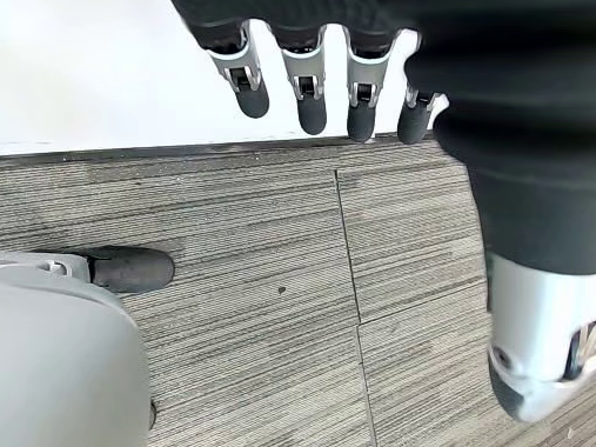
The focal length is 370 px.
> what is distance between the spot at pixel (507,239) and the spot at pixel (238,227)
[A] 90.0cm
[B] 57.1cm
[B] 57.1cm
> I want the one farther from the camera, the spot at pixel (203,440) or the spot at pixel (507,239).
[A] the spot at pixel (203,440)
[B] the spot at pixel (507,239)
[A] the spot at pixel (203,440)
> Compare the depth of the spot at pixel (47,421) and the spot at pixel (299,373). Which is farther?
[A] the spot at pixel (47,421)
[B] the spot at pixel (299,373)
[B] the spot at pixel (299,373)
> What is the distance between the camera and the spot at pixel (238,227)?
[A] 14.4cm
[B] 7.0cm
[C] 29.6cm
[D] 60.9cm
[D] 60.9cm
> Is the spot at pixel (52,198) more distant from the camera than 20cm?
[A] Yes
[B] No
[A] Yes
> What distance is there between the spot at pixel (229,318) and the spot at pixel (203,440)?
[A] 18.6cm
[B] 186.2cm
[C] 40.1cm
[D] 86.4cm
[A] 18.6cm
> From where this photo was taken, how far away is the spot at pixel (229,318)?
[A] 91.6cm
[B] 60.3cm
[B] 60.3cm
